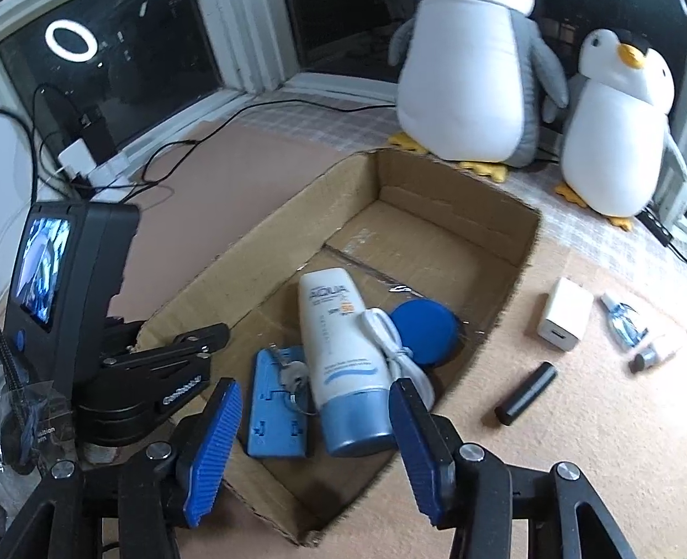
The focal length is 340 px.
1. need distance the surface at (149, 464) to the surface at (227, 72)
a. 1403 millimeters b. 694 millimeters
b. 694 millimeters
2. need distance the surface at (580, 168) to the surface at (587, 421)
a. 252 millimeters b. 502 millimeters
a. 252 millimeters
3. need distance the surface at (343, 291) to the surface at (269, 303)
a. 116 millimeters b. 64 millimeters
b. 64 millimeters
